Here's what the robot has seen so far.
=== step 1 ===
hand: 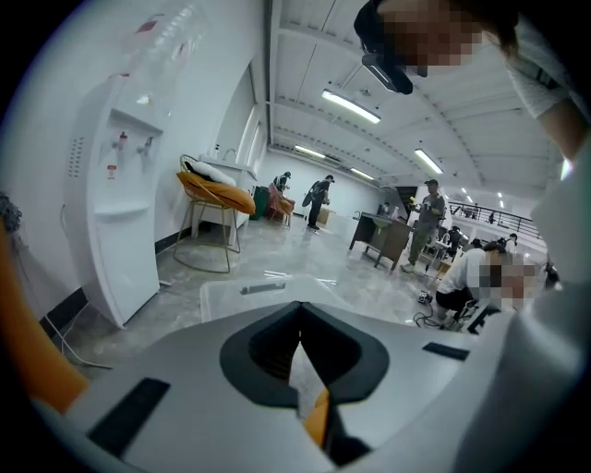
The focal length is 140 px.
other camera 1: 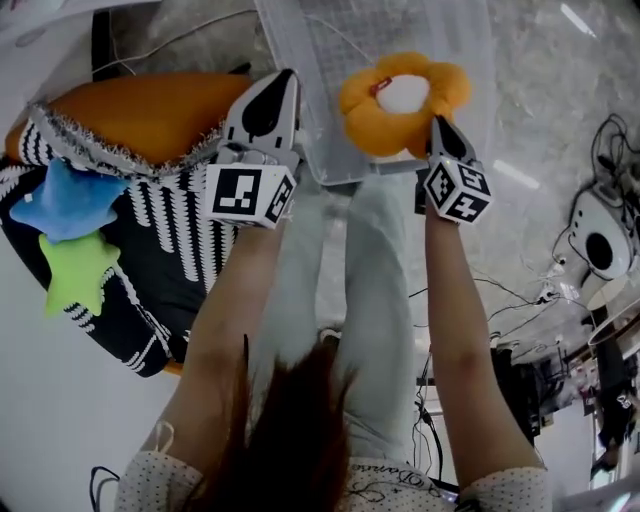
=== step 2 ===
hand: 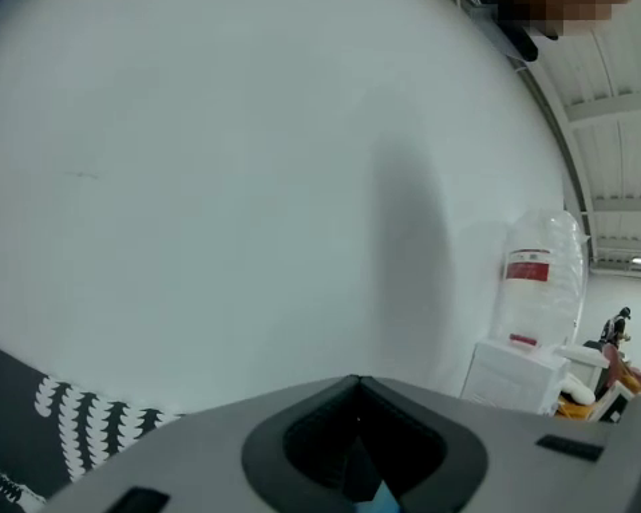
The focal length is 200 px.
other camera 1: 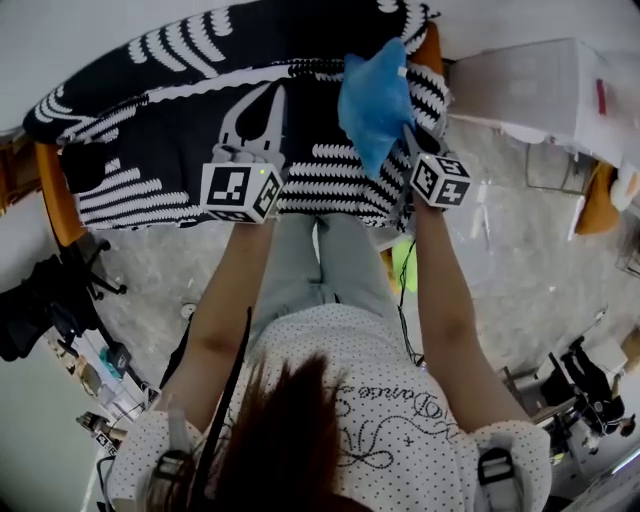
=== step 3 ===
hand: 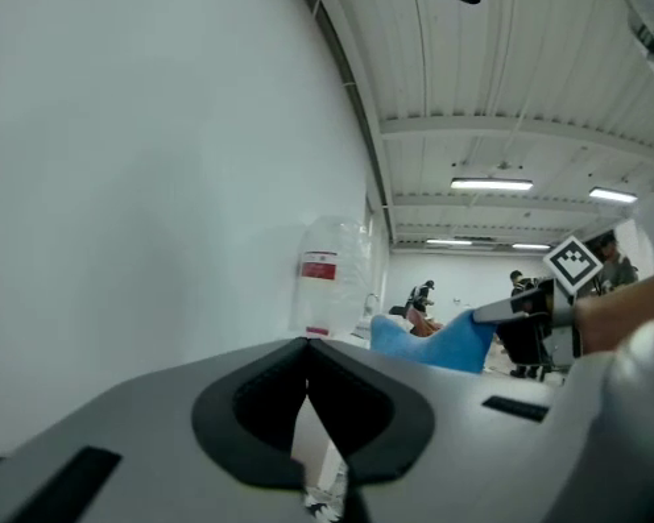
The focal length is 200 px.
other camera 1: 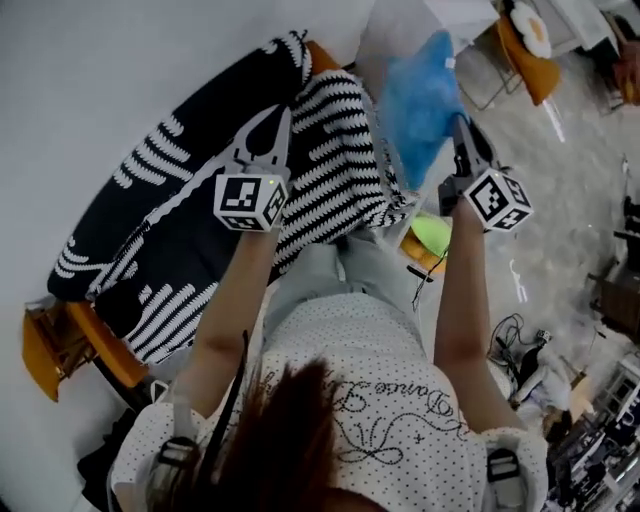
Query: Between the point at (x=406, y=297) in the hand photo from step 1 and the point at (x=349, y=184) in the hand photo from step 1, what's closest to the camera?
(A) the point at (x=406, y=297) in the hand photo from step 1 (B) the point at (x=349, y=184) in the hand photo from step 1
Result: A
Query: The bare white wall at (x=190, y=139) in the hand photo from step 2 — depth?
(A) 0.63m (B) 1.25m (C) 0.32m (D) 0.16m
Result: C
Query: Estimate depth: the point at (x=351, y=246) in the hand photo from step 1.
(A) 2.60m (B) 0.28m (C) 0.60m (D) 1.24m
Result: A
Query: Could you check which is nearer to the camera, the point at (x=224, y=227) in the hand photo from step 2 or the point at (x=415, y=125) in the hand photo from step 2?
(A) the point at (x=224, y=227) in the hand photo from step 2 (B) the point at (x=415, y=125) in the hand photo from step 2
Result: A
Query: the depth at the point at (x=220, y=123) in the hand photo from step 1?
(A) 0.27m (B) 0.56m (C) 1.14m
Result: C
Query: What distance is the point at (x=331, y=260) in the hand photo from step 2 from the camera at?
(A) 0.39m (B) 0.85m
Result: A
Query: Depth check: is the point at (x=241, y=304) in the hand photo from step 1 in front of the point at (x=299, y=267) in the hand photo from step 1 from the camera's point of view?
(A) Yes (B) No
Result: A
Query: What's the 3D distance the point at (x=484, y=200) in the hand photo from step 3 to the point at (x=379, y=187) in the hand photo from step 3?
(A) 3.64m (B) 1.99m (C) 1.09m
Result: B
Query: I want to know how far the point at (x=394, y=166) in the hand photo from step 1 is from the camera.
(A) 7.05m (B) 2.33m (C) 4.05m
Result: C
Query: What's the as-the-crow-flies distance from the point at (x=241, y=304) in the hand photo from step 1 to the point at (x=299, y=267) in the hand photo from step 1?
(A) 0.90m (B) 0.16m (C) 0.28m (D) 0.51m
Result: A
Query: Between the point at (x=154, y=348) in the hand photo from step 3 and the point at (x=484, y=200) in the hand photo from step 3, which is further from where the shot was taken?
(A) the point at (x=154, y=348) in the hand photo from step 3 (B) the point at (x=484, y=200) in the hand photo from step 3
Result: B
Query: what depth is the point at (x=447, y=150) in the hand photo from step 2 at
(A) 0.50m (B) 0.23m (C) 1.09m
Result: A
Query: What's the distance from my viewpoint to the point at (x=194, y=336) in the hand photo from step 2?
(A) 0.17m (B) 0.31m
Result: B
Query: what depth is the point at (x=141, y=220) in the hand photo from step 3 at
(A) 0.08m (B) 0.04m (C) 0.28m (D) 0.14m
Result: C
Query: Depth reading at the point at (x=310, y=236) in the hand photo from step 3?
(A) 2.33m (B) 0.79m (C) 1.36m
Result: B
